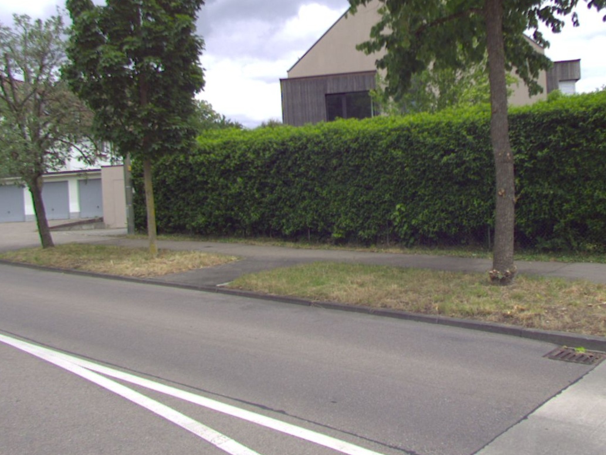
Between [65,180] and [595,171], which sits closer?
[595,171]

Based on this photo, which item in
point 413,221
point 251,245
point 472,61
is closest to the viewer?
point 472,61

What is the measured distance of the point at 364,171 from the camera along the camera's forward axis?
535 inches

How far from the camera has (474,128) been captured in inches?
460

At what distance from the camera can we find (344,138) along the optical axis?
545 inches

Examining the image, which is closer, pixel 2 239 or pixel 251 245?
pixel 251 245

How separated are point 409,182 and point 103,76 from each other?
24.1 feet

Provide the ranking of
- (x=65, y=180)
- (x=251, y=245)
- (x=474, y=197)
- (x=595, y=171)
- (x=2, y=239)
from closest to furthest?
(x=595, y=171)
(x=474, y=197)
(x=251, y=245)
(x=2, y=239)
(x=65, y=180)

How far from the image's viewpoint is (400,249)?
42.8ft

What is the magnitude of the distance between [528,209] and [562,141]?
4.66 feet

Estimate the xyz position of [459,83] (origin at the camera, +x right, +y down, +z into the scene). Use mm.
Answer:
(4517, -4015, 16356)

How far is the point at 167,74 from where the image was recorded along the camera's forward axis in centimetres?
1209

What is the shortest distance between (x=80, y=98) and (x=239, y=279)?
7953 mm

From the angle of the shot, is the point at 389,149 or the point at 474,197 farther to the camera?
the point at 389,149

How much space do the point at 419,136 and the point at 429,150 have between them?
0.40 metres

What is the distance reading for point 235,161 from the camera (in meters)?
16.6

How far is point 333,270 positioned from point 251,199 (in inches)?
248

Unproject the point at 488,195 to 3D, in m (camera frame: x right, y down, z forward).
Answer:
(3.76, -0.62, 11.58)

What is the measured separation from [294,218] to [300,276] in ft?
18.5

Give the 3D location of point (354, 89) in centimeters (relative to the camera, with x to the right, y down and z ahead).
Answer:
(234, -602, 2591)

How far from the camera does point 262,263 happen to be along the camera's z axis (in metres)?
12.3

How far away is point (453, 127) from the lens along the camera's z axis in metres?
12.0

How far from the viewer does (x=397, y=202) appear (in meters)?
13.1
